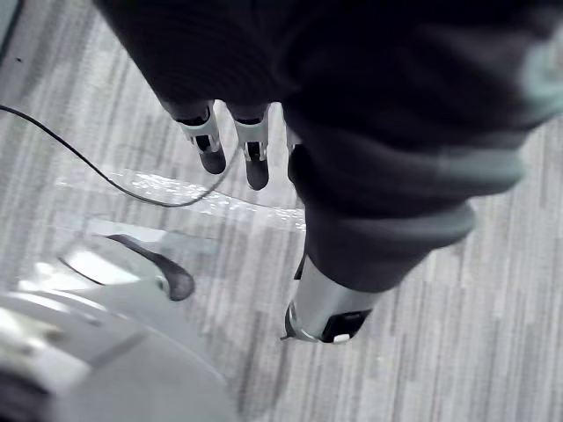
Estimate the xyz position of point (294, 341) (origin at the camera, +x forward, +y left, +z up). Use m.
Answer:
(0.591, -0.012, -0.270)

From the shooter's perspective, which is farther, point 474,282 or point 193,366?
point 474,282

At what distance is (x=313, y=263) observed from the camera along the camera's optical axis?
104 mm

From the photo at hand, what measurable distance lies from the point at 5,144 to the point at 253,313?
567 mm

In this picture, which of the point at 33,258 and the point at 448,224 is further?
the point at 33,258

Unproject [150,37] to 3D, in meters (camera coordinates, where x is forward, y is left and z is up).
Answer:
(0.063, 0.033, 0.043)

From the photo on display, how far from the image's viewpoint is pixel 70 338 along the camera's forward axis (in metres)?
0.171

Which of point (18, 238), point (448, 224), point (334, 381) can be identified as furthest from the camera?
point (334, 381)

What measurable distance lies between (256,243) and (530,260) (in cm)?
75.0

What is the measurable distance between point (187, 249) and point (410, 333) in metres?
0.559

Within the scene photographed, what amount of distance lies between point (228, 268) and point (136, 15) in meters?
0.525

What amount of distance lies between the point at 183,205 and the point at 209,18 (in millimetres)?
527

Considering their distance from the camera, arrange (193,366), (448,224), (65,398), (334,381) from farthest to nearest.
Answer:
1. (334,381)
2. (193,366)
3. (65,398)
4. (448,224)

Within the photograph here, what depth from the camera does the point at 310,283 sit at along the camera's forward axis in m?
0.123

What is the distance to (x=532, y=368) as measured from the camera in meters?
0.722

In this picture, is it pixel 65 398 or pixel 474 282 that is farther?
pixel 474 282

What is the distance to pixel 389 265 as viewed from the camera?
0.086 meters

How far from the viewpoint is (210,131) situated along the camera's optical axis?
166 mm

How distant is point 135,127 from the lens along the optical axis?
20.88 inches

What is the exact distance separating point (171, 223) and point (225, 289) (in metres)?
0.176

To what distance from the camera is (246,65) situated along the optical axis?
67 mm

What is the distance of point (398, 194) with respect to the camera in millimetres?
63

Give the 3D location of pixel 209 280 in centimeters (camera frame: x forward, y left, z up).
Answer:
(55.8, 16.5, -12.8)
